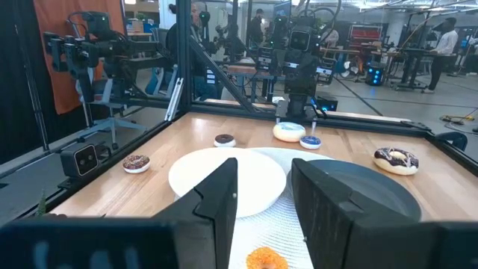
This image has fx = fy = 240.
In the wrist-mounted camera's picture, how far above or below the tool's aim does the white plate located at (x=261, y=175) appear? I need it in m. Format: JSON Use signs: + is up.
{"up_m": -0.157}

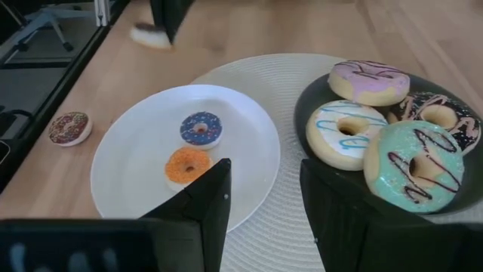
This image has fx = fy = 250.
In the wrist-mounted camera's picture, how far above or below the tool's aim does the pink donut located at (x=370, y=82) appear? I need it in m. Format: JSON Use signs: + is up.
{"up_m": 0.019}

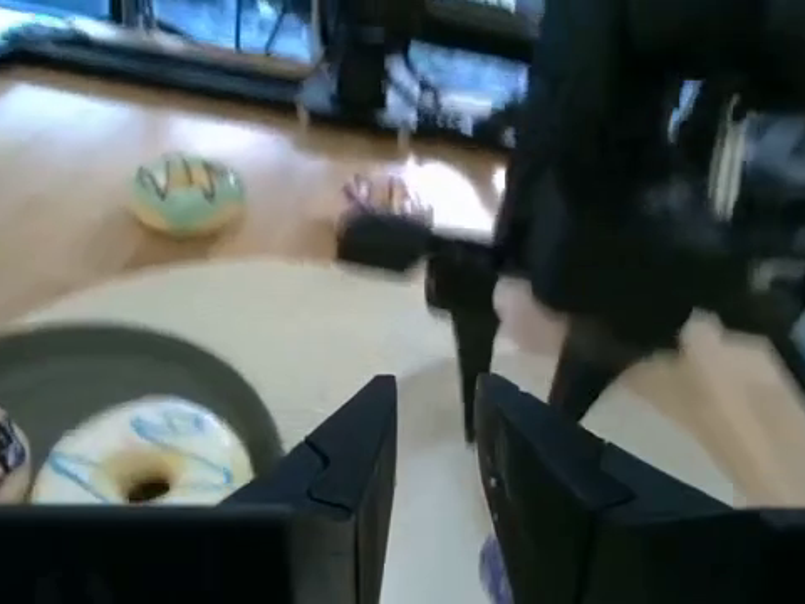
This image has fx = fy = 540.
In the wrist-mounted camera's picture, how far above or below the tool's aim does the white-iced donut located at (x=155, y=453) appear? I need it in m. Format: JSON Positive means up.
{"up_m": -0.081}

